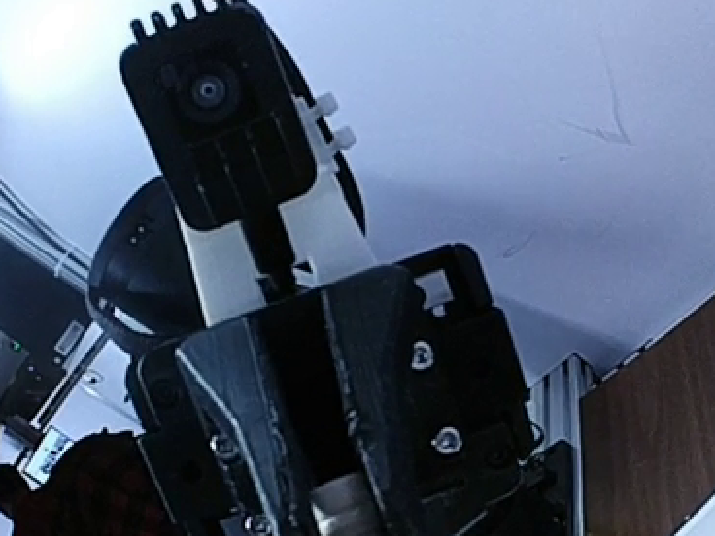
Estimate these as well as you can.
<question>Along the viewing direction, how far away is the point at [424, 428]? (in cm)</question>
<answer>Approximately 14.7 cm.</answer>
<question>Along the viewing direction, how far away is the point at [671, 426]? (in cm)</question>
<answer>Approximately 48.9 cm.</answer>
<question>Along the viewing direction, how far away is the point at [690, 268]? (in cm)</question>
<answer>Approximately 59.8 cm.</answer>
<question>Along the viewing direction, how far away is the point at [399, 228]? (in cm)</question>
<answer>Approximately 65.6 cm.</answer>
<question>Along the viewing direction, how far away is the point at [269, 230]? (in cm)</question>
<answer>Approximately 16.8 cm.</answer>
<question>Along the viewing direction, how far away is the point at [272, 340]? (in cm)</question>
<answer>Approximately 15.6 cm.</answer>
